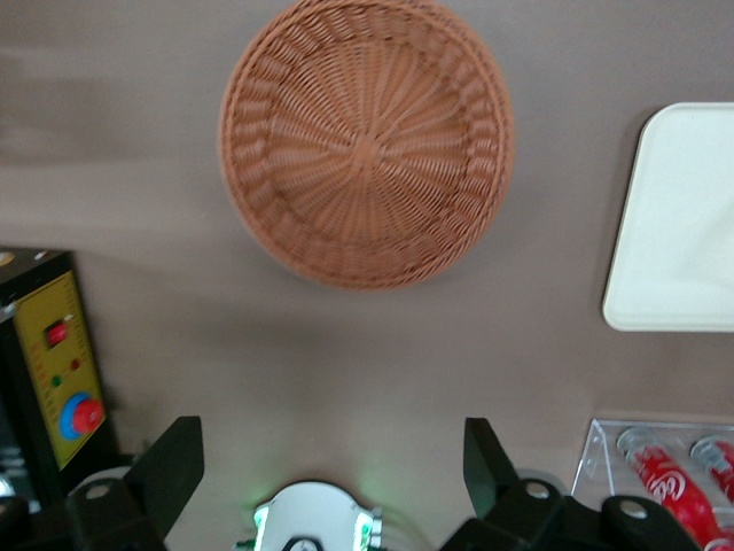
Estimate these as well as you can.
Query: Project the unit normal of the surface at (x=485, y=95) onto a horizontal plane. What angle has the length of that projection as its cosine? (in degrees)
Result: 28
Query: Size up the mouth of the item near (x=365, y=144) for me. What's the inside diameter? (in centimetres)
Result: 27
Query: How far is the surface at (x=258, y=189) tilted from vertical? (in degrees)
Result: 33
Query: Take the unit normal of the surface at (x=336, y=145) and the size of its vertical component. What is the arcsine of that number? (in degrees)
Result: 87
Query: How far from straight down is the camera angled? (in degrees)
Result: 23
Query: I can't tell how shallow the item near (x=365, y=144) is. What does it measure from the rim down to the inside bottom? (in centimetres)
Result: 5
